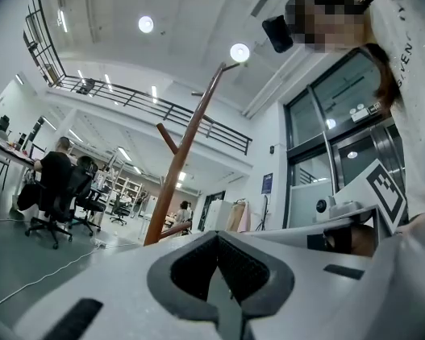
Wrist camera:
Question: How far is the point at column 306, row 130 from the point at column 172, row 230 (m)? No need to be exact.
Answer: They're about 3.4 m apart.

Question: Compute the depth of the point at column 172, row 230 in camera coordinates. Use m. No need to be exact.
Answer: Maybe 0.3 m.

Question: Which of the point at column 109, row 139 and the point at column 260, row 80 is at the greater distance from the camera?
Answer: The point at column 109, row 139 is further away.

